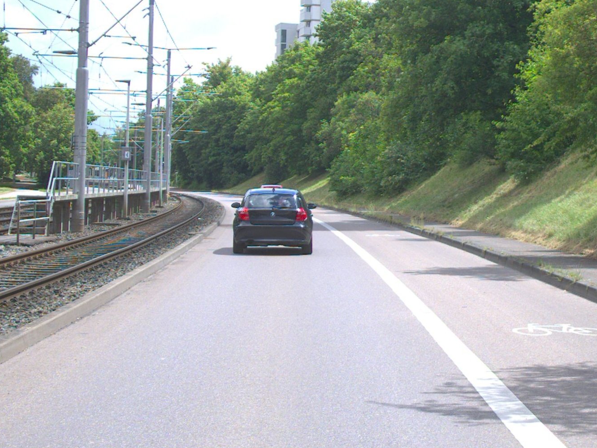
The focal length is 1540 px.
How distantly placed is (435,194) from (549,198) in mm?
28261

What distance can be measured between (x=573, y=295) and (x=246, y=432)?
1234 cm

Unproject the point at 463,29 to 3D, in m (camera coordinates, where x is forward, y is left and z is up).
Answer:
(58.01, -6.27, 7.32)

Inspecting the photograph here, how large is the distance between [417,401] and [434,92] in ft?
150

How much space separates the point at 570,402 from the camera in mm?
10978

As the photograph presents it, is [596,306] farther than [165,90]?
No

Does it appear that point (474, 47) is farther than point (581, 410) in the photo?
Yes

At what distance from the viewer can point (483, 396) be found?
11287 mm

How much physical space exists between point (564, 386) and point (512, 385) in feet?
1.30

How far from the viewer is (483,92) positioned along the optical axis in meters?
57.4

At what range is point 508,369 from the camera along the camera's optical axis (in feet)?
42.7

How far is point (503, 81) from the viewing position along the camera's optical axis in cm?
5515

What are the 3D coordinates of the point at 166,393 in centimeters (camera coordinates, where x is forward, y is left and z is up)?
(1130, 97, -123)

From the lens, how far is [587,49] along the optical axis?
2691 cm

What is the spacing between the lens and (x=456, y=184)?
68.7 metres

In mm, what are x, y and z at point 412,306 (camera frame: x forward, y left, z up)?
(19506, -1446, -1037)

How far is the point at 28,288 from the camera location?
72.3 ft

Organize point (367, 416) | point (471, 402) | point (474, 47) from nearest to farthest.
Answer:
point (367, 416), point (471, 402), point (474, 47)

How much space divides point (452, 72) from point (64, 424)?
4804 cm

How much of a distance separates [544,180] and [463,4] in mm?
10059

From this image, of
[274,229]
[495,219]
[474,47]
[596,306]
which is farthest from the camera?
[474,47]

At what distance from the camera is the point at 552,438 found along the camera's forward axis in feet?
30.9

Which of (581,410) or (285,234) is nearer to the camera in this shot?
(581,410)
